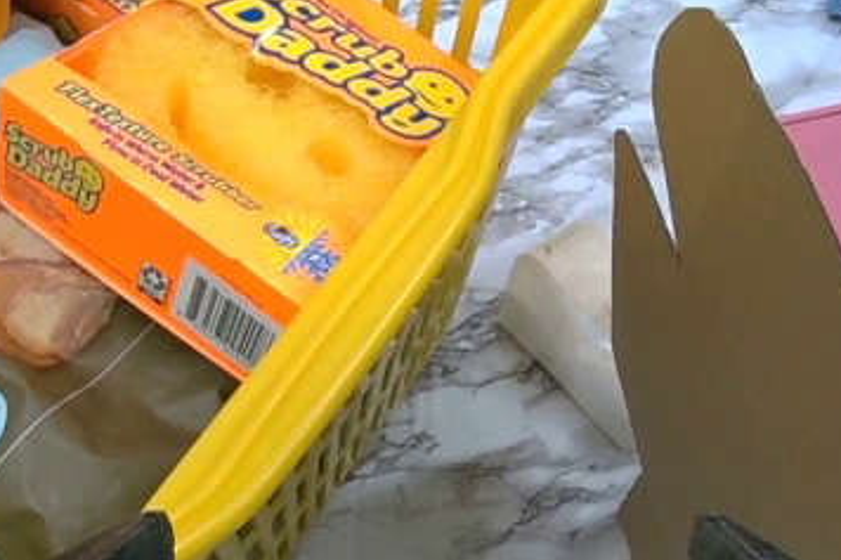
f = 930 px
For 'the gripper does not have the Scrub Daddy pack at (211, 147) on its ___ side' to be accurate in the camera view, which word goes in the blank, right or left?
Right.
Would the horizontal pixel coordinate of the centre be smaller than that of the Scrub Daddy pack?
No.
